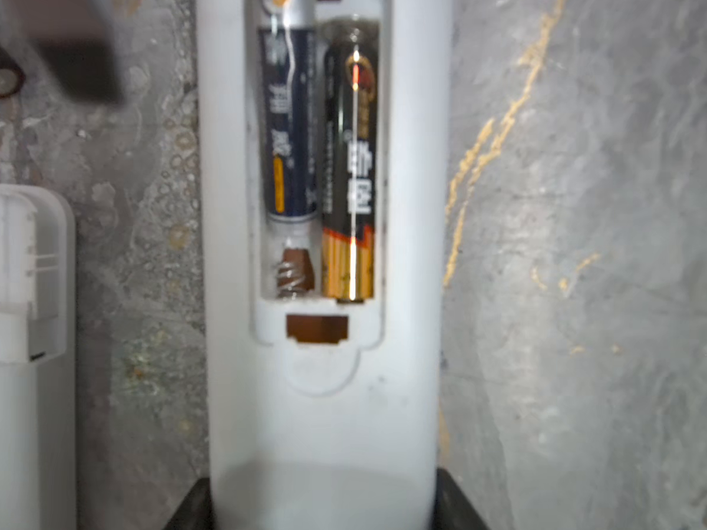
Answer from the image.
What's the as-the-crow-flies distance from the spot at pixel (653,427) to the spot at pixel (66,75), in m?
0.157m.

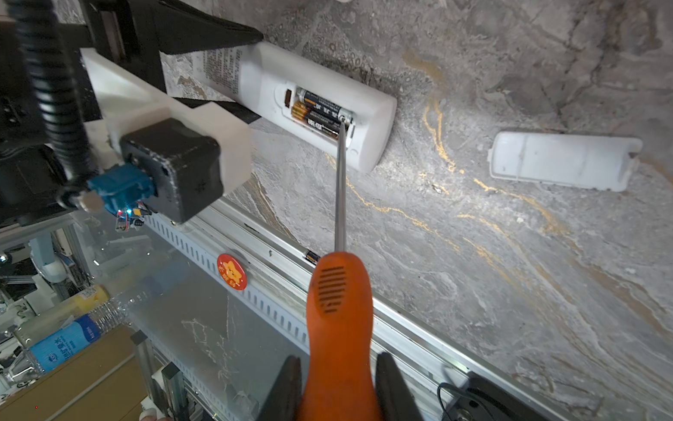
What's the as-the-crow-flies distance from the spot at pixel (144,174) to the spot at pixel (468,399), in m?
0.283m.

